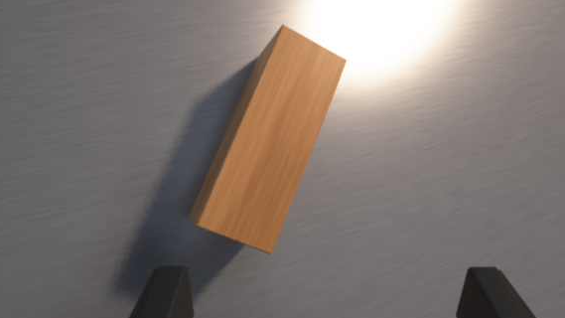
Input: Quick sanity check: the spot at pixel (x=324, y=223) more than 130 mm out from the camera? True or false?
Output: True
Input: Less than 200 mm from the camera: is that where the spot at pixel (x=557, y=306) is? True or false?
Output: False
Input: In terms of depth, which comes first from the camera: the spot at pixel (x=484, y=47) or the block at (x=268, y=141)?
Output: The block at (x=268, y=141)
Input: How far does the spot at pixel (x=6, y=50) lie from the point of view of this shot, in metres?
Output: Approximately 0.207 m
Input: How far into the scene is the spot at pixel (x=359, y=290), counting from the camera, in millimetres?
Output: Approximately 254 mm
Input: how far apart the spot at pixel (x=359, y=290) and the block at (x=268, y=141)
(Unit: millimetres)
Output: Approximately 123 mm
